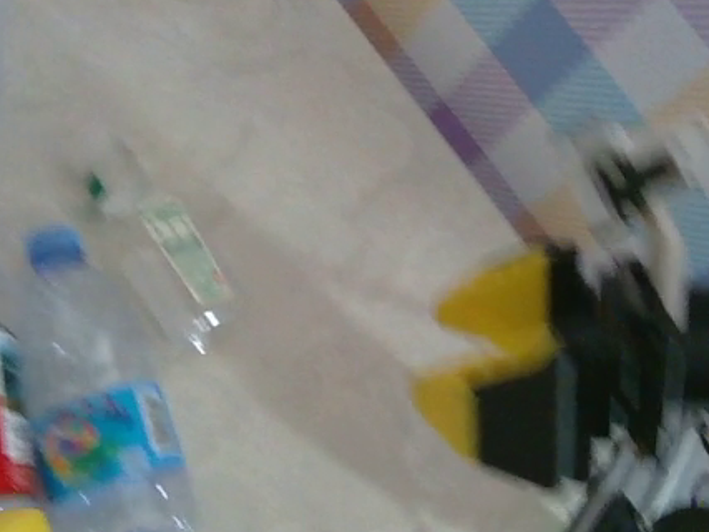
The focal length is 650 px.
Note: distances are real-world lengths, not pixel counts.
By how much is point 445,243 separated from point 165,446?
1.289 feet

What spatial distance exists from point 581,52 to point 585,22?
0.03 meters

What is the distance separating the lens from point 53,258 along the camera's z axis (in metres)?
0.40

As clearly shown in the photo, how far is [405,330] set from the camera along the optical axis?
1.889 ft

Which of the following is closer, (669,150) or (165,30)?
(669,150)

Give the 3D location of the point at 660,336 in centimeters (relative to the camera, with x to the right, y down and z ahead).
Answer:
(10.8, 2.5, 22.5)

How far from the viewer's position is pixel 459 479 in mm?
524

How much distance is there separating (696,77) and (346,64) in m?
0.36

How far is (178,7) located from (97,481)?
46.7 cm

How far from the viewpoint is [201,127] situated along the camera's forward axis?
56.7 cm

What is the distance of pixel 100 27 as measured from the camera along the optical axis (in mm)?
562

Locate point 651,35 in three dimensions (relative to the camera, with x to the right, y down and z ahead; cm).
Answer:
(30.2, -23.3, 65.8)

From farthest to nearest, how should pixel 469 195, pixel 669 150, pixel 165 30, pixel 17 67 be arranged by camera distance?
pixel 469 195 → pixel 165 30 → pixel 17 67 → pixel 669 150

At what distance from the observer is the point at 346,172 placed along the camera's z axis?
638 mm

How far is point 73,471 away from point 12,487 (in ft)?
0.09

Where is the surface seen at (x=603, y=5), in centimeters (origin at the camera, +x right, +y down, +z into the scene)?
(25.9, -26.9, 67.7)

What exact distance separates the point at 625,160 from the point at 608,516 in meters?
0.46

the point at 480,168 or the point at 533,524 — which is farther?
the point at 480,168

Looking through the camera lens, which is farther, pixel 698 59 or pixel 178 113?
pixel 698 59

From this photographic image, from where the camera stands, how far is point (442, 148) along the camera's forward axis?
29.48 inches

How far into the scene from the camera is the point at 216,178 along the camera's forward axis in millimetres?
548

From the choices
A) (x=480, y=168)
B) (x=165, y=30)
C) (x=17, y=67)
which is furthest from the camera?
(x=480, y=168)

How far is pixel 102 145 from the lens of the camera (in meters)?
0.50
